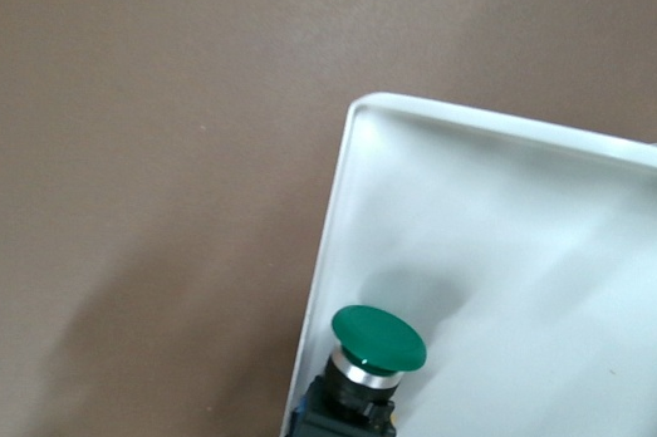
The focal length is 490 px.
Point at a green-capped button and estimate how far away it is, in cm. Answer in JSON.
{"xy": [378, 340], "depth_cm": 19.0}
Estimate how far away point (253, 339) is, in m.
0.301
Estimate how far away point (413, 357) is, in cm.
18.9
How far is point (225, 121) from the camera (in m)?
0.259
